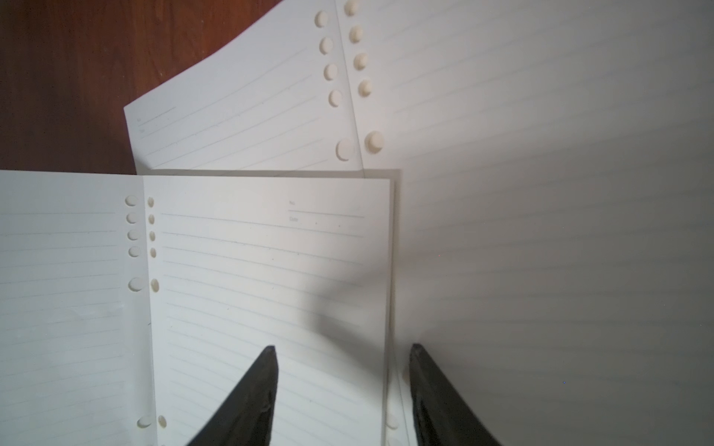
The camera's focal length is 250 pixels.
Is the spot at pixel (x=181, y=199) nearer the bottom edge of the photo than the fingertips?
no
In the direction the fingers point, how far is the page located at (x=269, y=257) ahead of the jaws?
around 33 mm
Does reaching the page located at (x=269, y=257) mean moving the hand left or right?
left
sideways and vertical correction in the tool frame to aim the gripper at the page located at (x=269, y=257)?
left 38 mm, up 22 mm
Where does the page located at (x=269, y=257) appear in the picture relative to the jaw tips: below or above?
above
